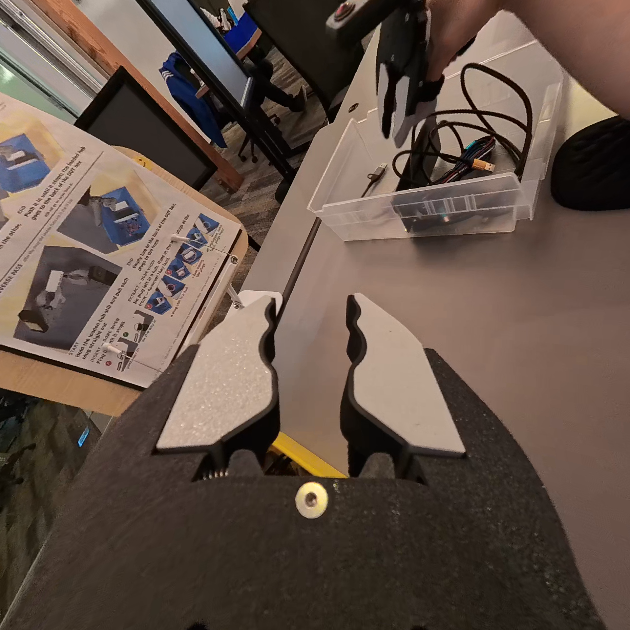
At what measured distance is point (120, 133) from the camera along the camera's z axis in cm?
72.7

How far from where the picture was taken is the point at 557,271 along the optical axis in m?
0.288

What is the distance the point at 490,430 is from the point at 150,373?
0.405 m

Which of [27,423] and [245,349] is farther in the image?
[27,423]

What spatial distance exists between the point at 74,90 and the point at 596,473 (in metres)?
4.728

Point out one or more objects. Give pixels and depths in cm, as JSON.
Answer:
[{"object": "grey table", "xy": [477, 341], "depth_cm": 30.2}, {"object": "bin", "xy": [368, 218], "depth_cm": 40.9}, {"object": "instruction board", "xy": [102, 255], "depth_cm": 35.0}]

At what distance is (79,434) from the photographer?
8.588 feet

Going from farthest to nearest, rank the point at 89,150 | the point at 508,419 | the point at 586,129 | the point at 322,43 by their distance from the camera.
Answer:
the point at 322,43
the point at 89,150
the point at 586,129
the point at 508,419

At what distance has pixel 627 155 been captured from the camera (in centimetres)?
28.1

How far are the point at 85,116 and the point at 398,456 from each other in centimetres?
102.0

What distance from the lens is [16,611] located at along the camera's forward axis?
0.041m

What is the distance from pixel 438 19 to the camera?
0.301 meters

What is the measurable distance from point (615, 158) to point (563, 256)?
0.116 m

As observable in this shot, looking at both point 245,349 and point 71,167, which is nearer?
point 245,349

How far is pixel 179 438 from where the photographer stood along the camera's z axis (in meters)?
0.063

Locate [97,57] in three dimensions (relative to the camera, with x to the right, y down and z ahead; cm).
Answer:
(-166.6, -197.6, 202.6)

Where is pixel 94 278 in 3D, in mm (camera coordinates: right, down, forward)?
(-287, -47, 345)

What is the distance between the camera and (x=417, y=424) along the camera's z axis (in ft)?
0.221
